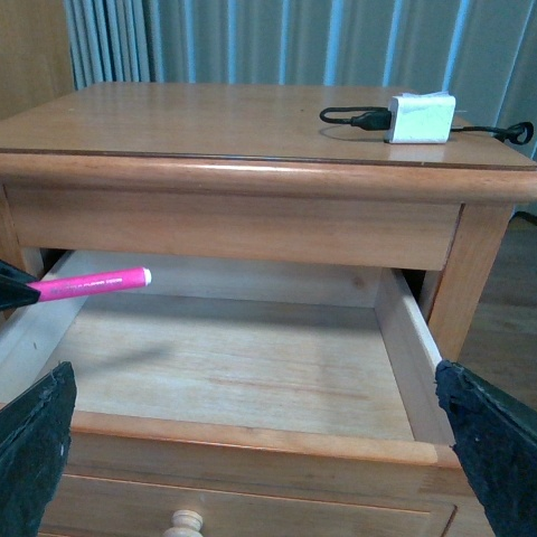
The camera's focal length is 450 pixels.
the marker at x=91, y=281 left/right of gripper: left
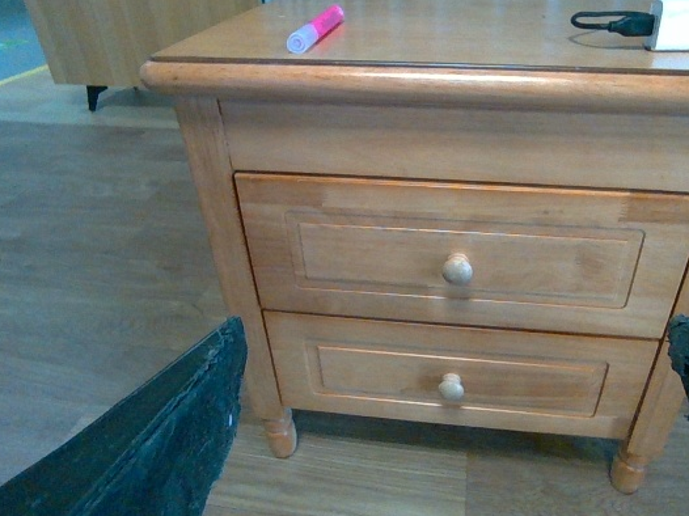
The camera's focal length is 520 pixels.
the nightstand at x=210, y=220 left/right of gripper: left
